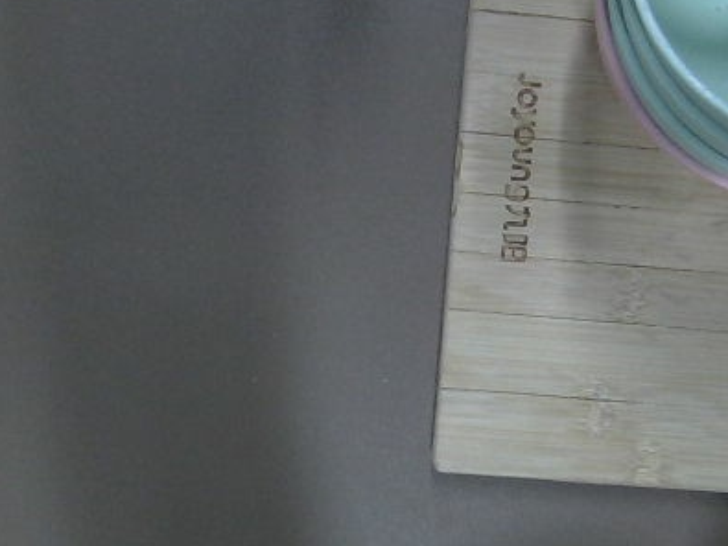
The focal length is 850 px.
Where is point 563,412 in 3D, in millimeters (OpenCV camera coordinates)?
(77, 54, 324)

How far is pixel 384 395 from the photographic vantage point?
34.4 cm

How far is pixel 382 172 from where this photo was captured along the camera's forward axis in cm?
34.1

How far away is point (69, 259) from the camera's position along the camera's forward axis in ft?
1.14

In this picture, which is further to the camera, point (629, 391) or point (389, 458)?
point (389, 458)

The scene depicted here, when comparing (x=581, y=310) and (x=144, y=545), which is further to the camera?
(x=144, y=545)

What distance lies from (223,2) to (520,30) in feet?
0.38

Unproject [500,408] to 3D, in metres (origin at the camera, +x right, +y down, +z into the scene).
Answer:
(0.053, 0.053, 0.326)

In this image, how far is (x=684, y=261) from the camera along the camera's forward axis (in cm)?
32.0

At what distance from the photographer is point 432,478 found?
1.131 ft

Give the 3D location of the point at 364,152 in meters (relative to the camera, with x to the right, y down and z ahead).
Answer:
(0.000, -0.048, 0.341)

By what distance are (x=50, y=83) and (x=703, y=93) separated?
248 mm

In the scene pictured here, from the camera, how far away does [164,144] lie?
345mm

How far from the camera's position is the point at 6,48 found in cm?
34.6

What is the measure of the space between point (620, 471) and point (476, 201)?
0.392 ft

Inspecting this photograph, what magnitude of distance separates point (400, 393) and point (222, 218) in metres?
0.10

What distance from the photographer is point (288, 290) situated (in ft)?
1.13

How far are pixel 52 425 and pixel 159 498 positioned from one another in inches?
2.03

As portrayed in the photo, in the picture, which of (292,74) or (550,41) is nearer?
(550,41)

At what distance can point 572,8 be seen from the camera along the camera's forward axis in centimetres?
31.8

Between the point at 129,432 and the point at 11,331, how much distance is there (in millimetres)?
61
